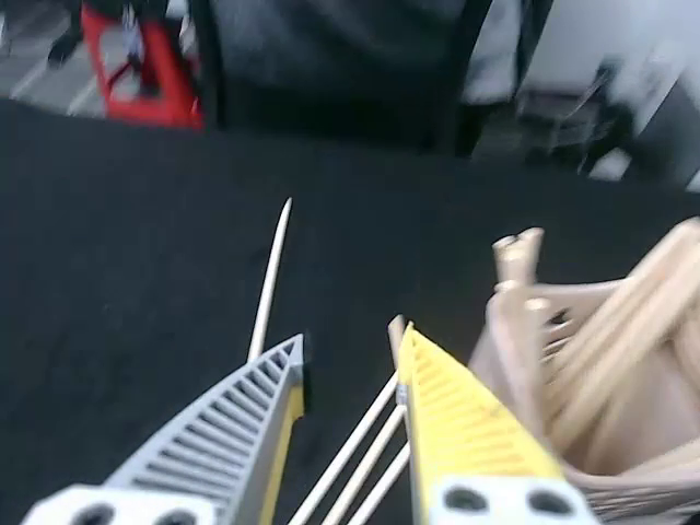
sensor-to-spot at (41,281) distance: 0.360 m.
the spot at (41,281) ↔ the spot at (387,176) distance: 0.282 m.
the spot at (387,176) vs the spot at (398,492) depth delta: 0.147 m.
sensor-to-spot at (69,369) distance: 0.323 m.
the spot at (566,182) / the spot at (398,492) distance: 0.301 m.
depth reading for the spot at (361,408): 0.314 m.
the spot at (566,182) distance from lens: 0.439 m.
